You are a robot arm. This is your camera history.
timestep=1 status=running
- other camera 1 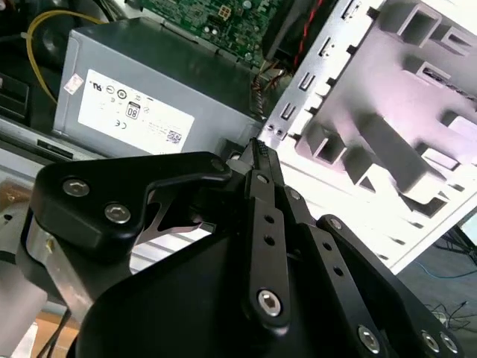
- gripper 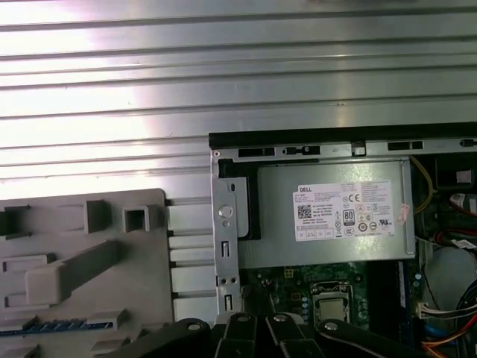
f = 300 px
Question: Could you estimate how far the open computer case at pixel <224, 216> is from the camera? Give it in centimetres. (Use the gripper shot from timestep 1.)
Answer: approximately 21.1 cm

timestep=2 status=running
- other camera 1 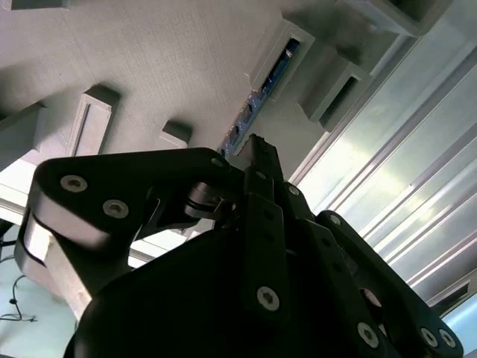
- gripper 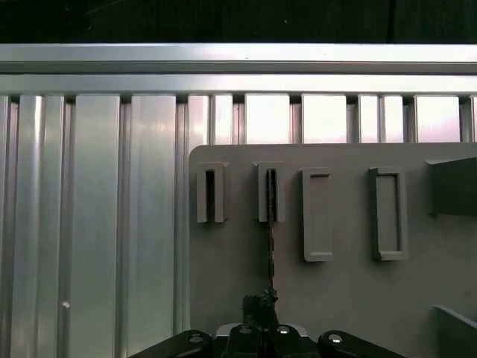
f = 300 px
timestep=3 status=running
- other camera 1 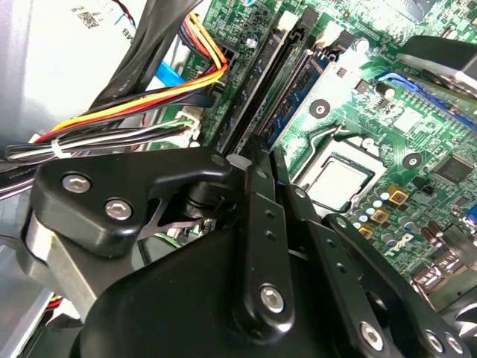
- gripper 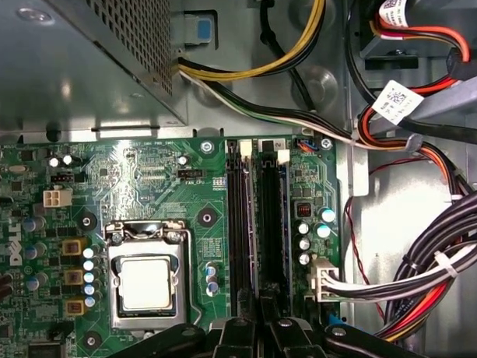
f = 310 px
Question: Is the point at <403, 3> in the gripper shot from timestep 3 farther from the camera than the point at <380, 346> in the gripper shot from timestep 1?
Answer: yes

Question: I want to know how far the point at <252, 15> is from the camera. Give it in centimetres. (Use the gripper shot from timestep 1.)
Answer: approximately 38.7 cm

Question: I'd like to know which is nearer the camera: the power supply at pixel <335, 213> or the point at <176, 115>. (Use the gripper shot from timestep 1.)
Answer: the power supply at pixel <335, 213>

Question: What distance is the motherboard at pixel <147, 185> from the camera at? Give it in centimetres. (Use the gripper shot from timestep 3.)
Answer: approximately 19.2 cm

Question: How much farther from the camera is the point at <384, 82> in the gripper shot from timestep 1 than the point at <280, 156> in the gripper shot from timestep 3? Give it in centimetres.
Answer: 21.8 cm

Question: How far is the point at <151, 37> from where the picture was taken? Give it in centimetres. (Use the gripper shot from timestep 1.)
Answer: approximately 38.4 cm

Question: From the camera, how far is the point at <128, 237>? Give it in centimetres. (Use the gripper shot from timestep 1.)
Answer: approximately 37.1 cm

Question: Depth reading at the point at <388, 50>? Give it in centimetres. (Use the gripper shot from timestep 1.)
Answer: approximately 39.1 cm

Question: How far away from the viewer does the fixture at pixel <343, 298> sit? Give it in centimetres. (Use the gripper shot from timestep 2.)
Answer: approximately 19.3 cm

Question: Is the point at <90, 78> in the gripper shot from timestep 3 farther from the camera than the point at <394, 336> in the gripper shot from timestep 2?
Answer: no

